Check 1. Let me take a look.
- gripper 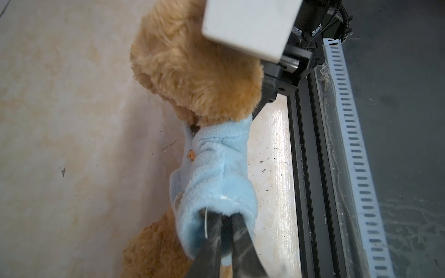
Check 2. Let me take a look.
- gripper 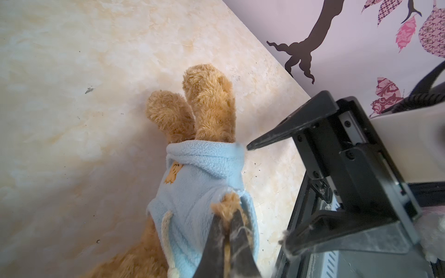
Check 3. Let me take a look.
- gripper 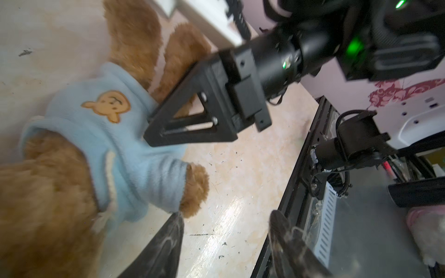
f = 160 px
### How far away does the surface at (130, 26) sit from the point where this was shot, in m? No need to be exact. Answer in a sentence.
In camera coordinates, the surface at (130, 26) has a depth of 0.16 m.

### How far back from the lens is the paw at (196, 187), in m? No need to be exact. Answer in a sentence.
The estimated depth of the paw at (196, 187) from the camera is 0.12 m.

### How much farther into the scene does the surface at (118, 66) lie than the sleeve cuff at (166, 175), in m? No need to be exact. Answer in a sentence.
The distance from the camera to the surface at (118, 66) exceeds that to the sleeve cuff at (166, 175) by 0.04 m.

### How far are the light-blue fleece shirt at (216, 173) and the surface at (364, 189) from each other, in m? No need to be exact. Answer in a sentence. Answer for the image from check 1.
The straight-line distance between the light-blue fleece shirt at (216, 173) and the surface at (364, 189) is 0.31 m.

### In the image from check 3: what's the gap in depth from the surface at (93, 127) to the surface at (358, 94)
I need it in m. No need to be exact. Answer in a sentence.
Along the optical axis, the surface at (358, 94) lies beyond the surface at (93, 127) by 0.42 m.

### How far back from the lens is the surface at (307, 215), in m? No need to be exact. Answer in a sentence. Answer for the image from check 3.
Looking through the camera, the surface at (307, 215) is about 0.31 m away.

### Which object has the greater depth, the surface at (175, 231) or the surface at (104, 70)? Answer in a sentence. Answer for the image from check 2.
Depth comparison of the surface at (175, 231) and the surface at (104, 70): the farther is the surface at (104, 70).

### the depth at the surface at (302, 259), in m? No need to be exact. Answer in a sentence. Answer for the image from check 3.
From the lens, the surface at (302, 259) is about 0.06 m away.

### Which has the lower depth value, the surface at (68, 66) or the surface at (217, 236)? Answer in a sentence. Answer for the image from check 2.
Of the surface at (68, 66) and the surface at (217, 236), the shallower in depth is the surface at (217, 236).

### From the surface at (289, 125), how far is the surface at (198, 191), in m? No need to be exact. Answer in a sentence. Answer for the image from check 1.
Measured in 3D, the distance from the surface at (289, 125) to the surface at (198, 191) is 0.27 m.

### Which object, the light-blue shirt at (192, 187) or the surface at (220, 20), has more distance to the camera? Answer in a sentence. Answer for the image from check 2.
In terms of distance to the camera, between the light-blue shirt at (192, 187) and the surface at (220, 20) the larger belongs to the surface at (220, 20).

